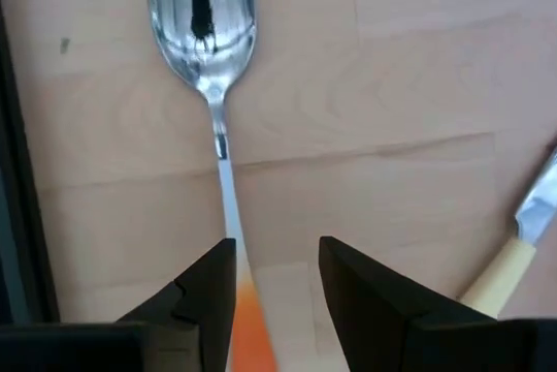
(1) The spoon seen at <222, 135>: lateral and vertical shift needed to align the TCP in inches? A rough figure will do.
Solution: 1in left, 1in up
(2) how far r the fingers from the knife seen at <530, 238>
Give it in inches. A rough figure will do.
Solution: ~5in
(3) How much further along its pointing direction must the tool tip go to reach the level of the spoon seen at <222, 135> in inches? A rough figure will do.
Solution: ~2in
